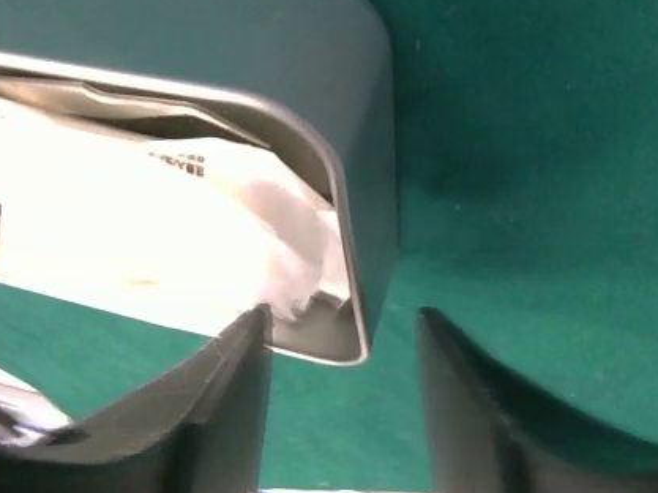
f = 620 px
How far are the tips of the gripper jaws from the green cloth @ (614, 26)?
About 3.4 inches from the green cloth @ (614, 26).
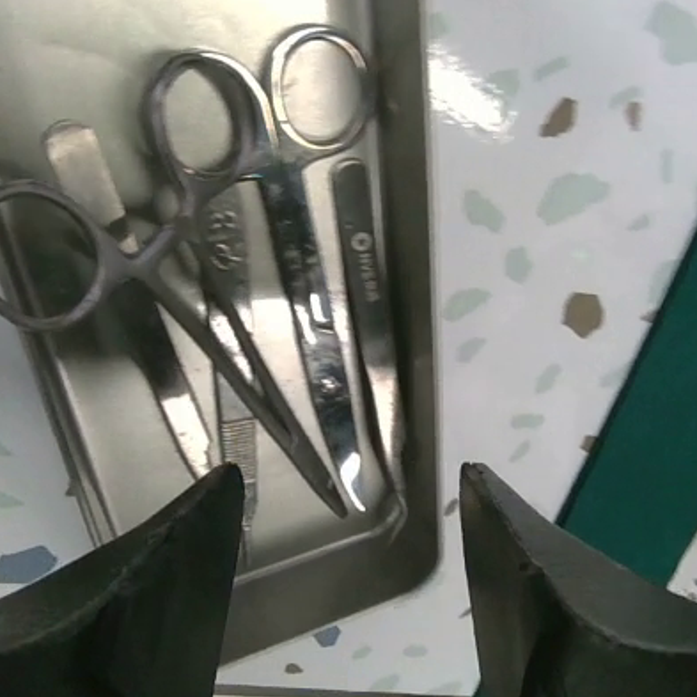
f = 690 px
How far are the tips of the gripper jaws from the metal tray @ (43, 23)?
About 4.2 inches from the metal tray @ (43, 23).
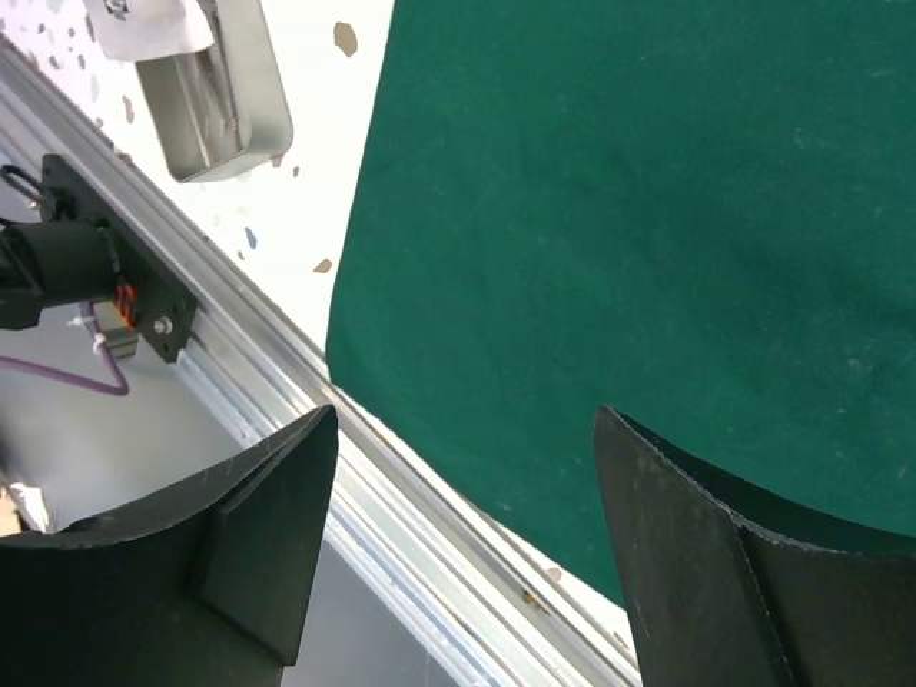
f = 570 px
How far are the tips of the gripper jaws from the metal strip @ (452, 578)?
About 9.4 inches from the metal strip @ (452, 578).
